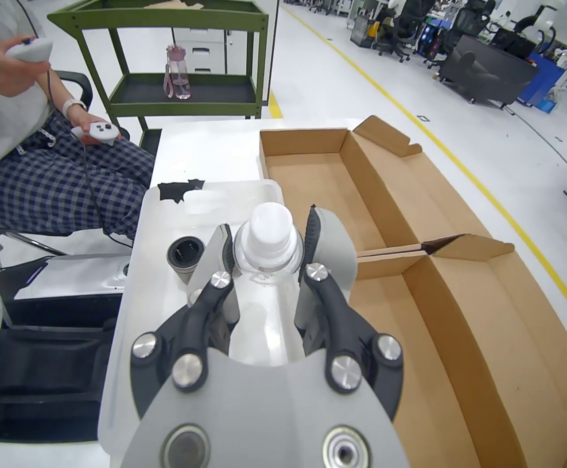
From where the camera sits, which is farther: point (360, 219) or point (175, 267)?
point (360, 219)

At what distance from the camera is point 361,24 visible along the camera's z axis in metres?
3.360

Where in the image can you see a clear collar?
(263, 277)

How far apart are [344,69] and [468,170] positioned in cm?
200.1

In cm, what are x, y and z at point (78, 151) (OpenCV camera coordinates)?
(-52.5, -20.1, 53.9)

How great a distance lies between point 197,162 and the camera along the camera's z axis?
49.0 cm

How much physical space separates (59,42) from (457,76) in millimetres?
5310

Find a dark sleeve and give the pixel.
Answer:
(186, 257)

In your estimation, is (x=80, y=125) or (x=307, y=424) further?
(x=80, y=125)

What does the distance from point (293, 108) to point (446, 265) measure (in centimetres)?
194.6

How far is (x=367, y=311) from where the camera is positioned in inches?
12.69

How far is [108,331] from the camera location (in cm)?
56.8

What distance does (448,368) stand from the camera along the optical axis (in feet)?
0.900

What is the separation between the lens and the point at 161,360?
0.066m

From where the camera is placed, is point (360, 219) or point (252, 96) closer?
point (360, 219)

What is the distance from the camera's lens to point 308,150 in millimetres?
517

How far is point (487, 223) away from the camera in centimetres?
130.2

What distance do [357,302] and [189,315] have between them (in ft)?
1.029

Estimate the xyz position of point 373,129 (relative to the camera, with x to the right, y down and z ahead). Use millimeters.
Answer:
(235, -232, 493)
